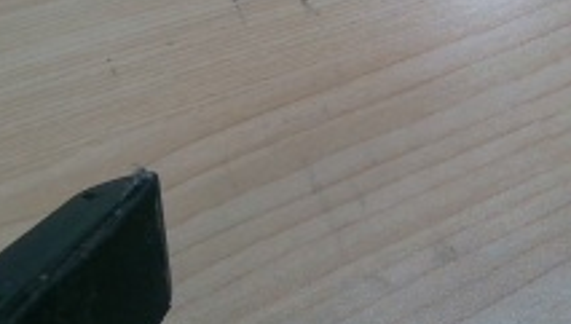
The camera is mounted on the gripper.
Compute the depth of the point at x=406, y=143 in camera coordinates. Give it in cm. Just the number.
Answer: 15.1
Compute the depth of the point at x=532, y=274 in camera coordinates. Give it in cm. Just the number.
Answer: 12.4
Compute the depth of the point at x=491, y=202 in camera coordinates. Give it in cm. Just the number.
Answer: 13.6
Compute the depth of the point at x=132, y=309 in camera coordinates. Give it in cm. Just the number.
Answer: 8.0
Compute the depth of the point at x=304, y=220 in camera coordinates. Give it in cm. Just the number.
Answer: 14.3
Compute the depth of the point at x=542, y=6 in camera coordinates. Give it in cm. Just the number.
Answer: 17.4
